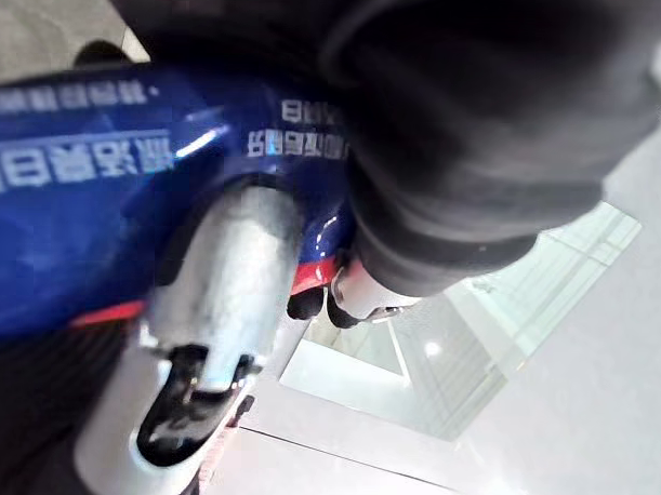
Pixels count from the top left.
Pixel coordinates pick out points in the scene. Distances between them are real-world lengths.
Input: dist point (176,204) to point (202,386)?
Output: 4.1 centimetres
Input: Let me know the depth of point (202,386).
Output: 7.5 centimetres
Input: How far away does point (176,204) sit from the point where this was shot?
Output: 7.3 centimetres
